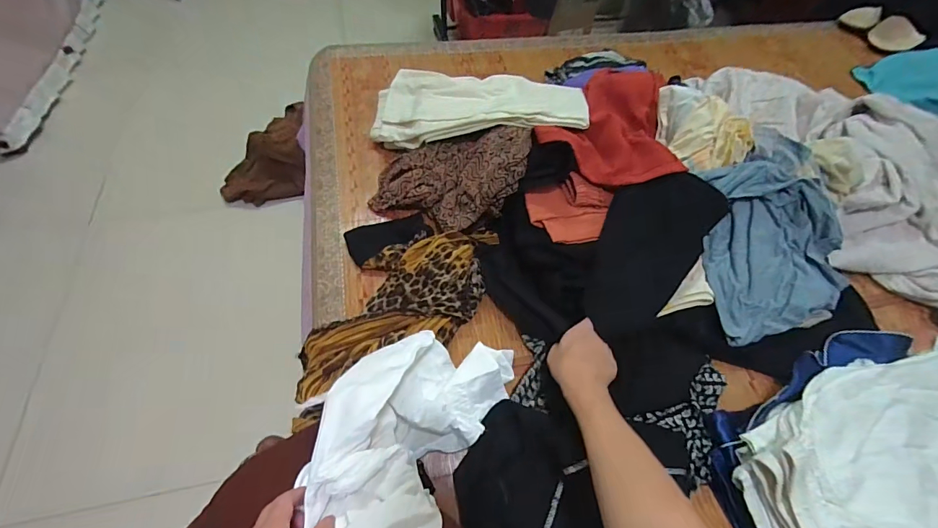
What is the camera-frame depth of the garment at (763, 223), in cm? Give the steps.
Edge pixels: (755, 129), (813, 326)
Real span parallel to the image plane ≈ 34.2 cm
Span in the image = √((813 - 755)² + (326 - 129)²) = 205 px
Focal length ≈ 410 px
Depth = focal length · real span / span in the image = 410 · 34.2 / 205 = 68.4 cm
